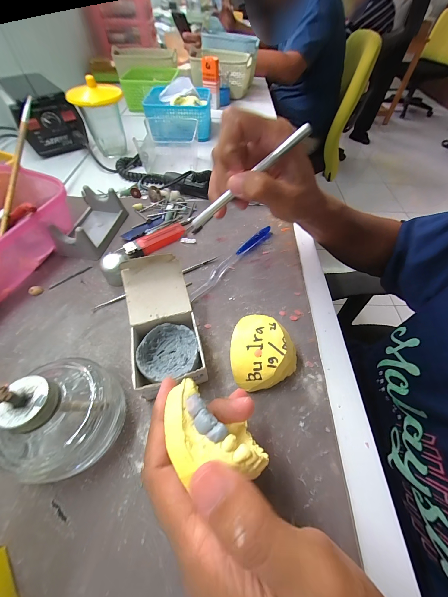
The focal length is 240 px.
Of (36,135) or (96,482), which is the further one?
(36,135)

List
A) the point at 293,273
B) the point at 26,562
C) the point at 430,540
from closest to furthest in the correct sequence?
the point at 26,562 → the point at 430,540 → the point at 293,273

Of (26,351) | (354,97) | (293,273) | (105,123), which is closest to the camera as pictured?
(26,351)

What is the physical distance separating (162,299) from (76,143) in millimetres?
431

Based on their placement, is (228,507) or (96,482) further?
(96,482)

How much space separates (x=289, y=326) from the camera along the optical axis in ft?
0.80

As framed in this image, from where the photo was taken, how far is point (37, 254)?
0.29 metres

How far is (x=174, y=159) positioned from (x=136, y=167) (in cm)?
7.3

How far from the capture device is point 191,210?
1.147ft

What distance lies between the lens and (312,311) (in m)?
0.26

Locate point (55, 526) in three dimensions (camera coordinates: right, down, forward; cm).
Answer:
(-10.8, 14.6, 16.5)

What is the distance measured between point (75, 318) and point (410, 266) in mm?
402

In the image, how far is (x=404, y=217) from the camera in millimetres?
1622

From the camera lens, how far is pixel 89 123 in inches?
15.49

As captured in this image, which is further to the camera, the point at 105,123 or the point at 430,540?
the point at 105,123

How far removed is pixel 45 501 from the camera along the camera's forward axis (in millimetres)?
172

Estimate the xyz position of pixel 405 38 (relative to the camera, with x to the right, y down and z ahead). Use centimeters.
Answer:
(123.7, -177.1, 145.7)

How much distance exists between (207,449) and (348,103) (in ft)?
4.31

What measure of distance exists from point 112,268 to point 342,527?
11.31 inches

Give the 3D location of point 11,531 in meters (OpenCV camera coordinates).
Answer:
(-0.136, 0.149, 0.166)

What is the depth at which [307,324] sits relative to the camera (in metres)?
0.24

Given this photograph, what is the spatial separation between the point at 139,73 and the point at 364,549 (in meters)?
0.90

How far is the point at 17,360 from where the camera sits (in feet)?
0.74
